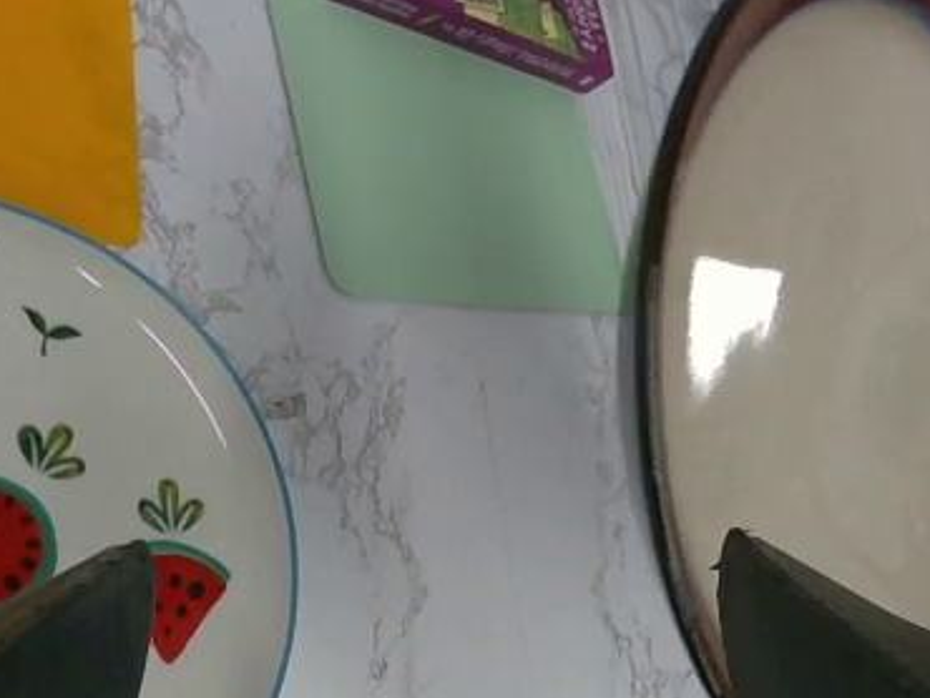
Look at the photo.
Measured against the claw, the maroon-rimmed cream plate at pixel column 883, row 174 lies right.
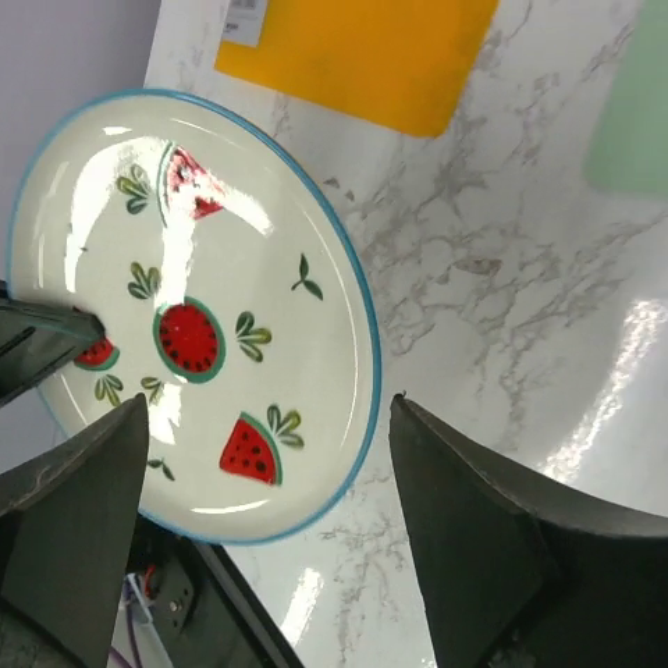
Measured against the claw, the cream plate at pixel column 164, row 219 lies left.
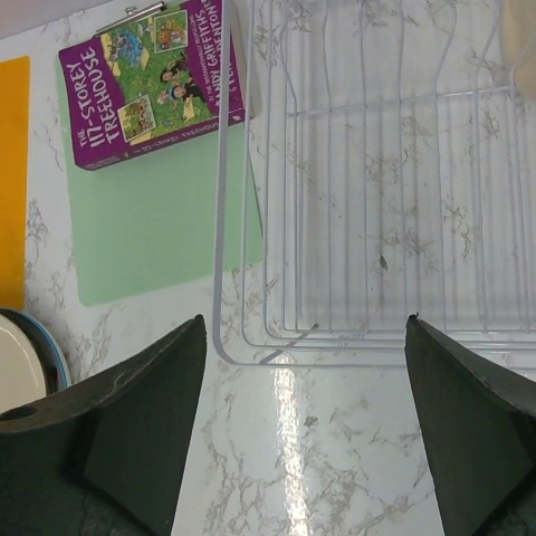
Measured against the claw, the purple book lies left.
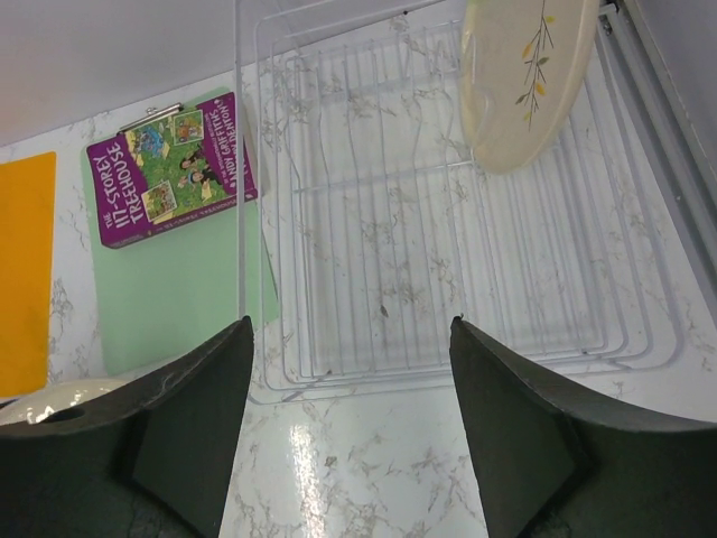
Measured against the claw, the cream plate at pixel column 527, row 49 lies right.
